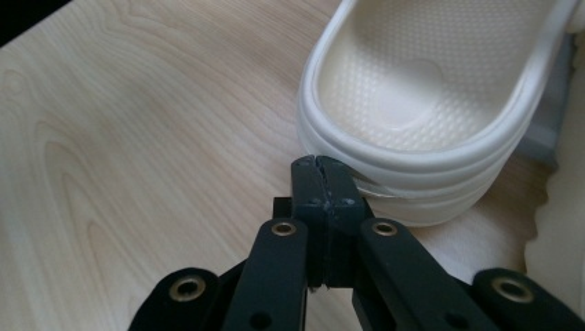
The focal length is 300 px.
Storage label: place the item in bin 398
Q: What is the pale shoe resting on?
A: The shoe is resting on a light wood-grain surface.
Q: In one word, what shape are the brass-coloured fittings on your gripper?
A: Round
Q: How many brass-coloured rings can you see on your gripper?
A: There are four brass-coloured rings on my gripper.
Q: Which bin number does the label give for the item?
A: Bin 398
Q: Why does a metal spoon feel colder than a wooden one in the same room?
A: Metal conducts heat away from the skin faster than wood does.
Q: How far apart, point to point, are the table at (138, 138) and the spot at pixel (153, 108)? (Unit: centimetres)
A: Just about 2.6 cm.
